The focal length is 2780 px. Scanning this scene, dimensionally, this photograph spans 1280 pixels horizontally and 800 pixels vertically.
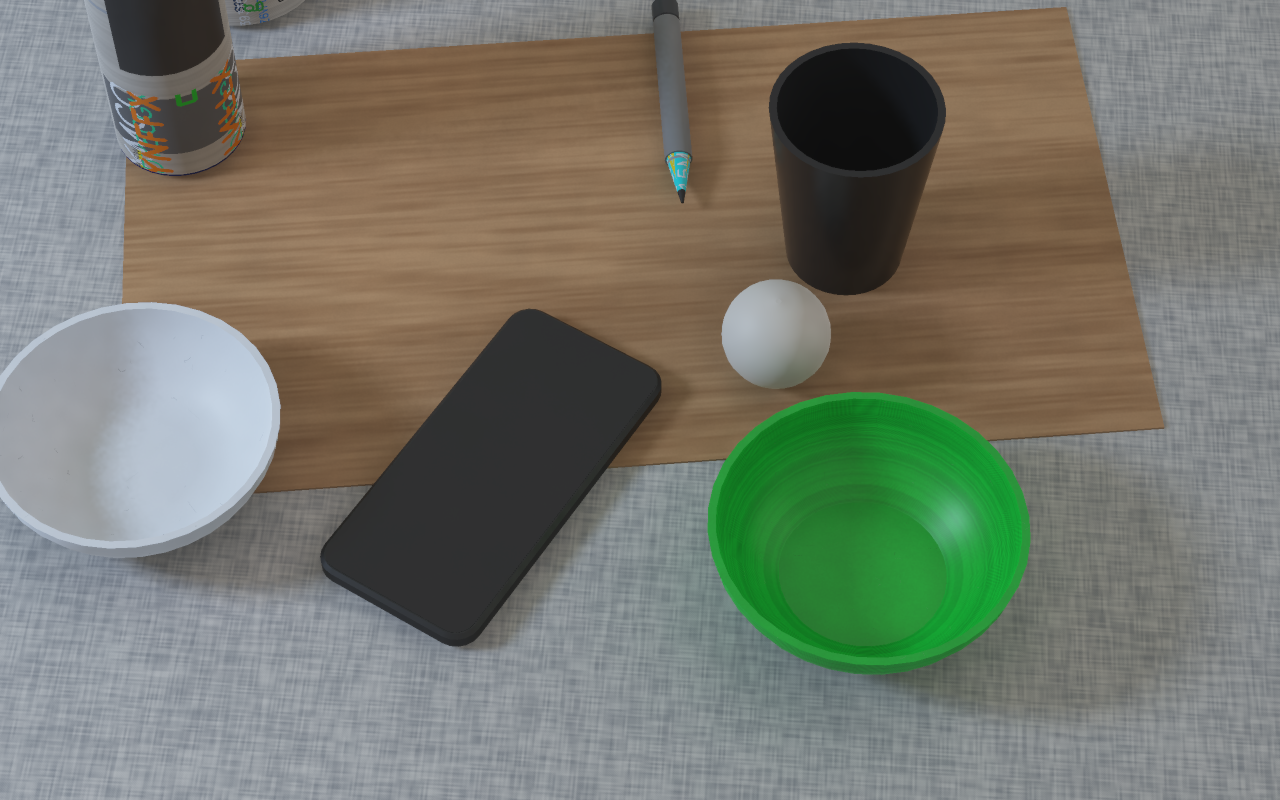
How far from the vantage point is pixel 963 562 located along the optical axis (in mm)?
1019

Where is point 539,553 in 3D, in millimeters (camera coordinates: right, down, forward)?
(-37, 57, 1025)

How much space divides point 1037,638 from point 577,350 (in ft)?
0.684

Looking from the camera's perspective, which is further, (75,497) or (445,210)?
(445,210)

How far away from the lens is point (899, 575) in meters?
1.021

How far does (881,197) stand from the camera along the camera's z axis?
103.7cm

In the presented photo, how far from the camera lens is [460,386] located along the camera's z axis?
3.487 feet

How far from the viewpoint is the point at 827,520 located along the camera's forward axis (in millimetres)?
1034

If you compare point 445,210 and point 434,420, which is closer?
point 434,420

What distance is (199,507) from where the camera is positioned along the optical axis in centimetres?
103.6

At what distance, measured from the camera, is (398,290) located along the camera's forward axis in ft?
3.607

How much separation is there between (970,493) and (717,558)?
10.4cm

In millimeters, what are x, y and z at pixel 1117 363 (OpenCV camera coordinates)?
(185, -14, 1079)

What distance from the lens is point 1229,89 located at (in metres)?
1.161

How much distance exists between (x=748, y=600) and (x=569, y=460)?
0.094 metres

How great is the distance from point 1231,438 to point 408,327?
0.321 meters

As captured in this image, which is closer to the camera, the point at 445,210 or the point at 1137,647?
the point at 1137,647
